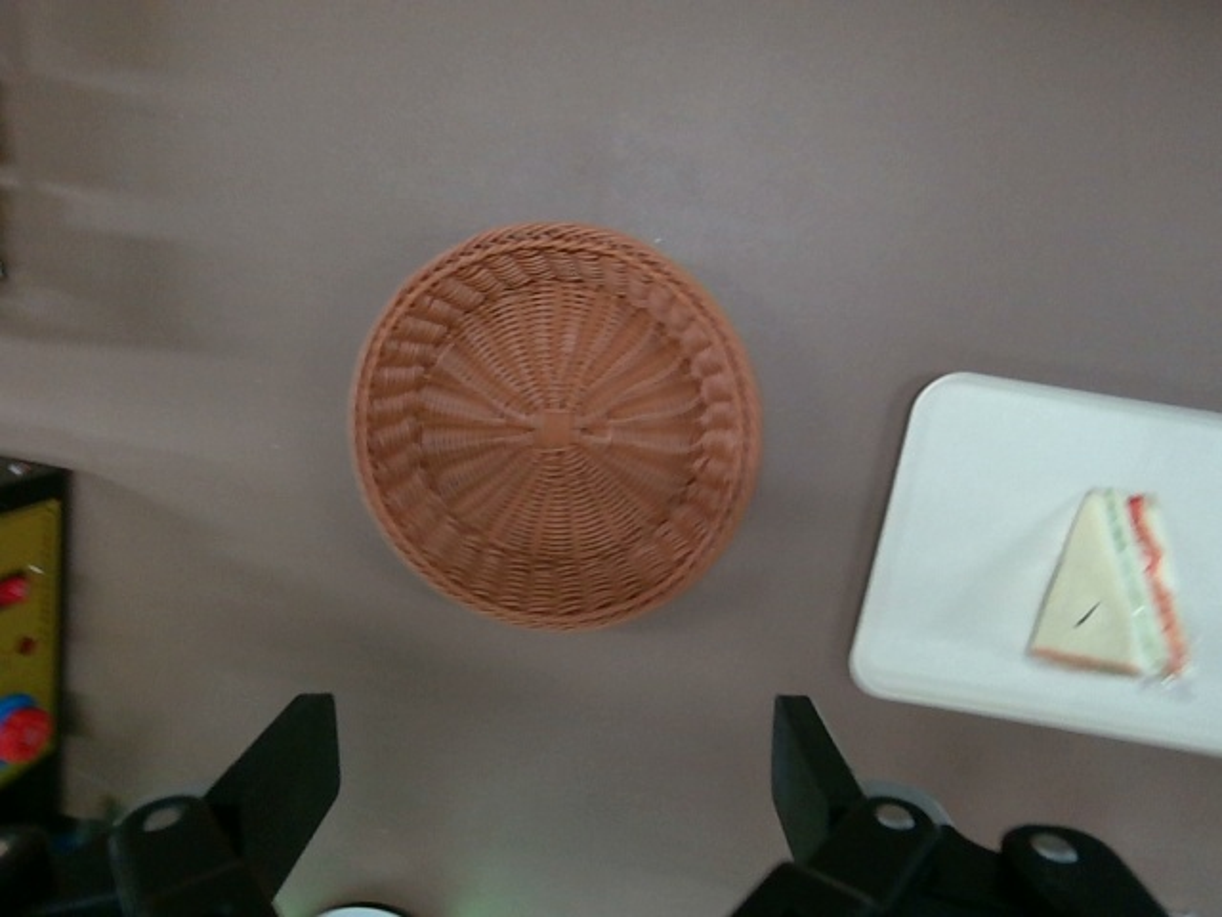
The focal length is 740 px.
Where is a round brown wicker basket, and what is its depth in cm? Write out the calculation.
Location: (558, 405)
Endpoints: (354, 426), (758, 426)
Size in the image = 758 - 354 = 404 px
Real size ≈ 28.9 cm
Distance = focal length * real size / size in the image = 740 * 28.9 / 404 = 52.9 cm
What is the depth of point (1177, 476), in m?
0.56
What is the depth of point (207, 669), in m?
0.64
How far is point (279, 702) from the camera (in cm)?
64.3
